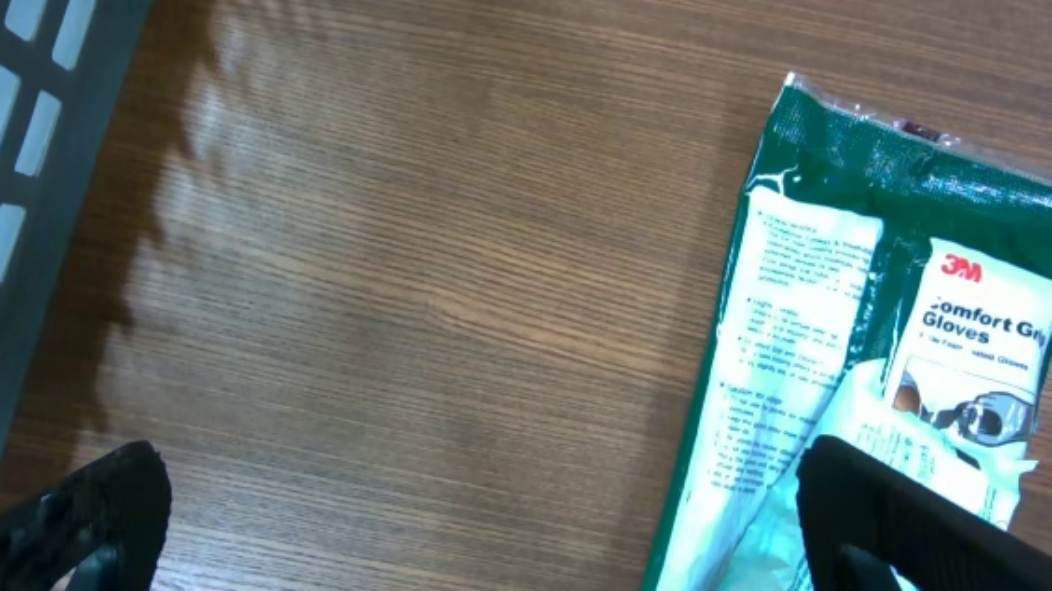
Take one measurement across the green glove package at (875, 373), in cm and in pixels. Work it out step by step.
Real size ~ 12.8 cm
Edge pixels: (712, 332), (1034, 414)
Size in the image = sqrt((1034 - 712)**2 + (414 - 332)**2) = 332 px
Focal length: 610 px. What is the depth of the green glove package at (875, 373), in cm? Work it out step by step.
Depth = focal length * real size / size in the image = 610 * 12.8 / 332 = 23.5 cm
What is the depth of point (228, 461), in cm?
23.3
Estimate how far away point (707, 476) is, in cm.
22.1
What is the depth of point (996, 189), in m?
0.24
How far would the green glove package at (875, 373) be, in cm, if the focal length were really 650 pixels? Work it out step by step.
Depth = focal length * real size / size in the image = 650 * 12.8 / 332 = 25.1 cm
